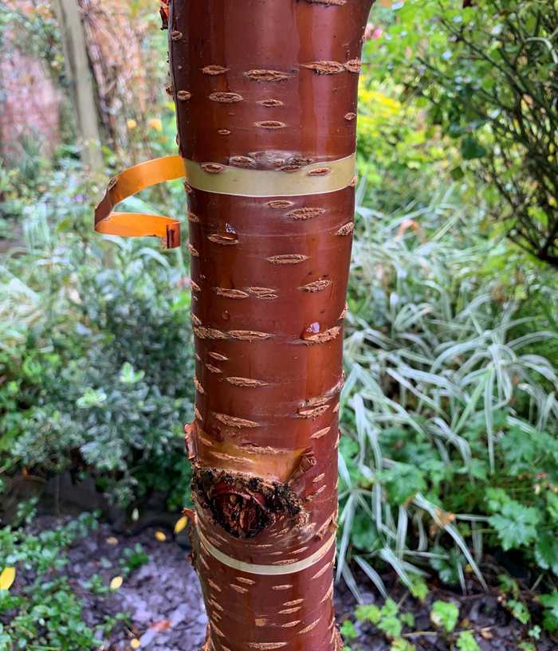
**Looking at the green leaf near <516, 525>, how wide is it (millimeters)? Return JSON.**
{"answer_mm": 50}

